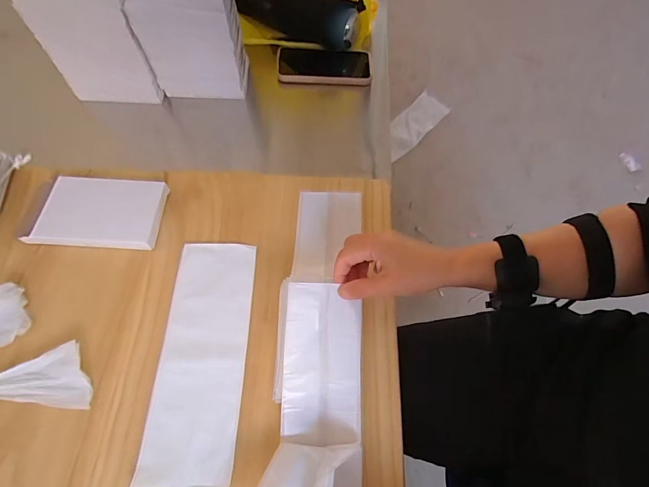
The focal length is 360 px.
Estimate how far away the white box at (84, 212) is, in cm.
42.2
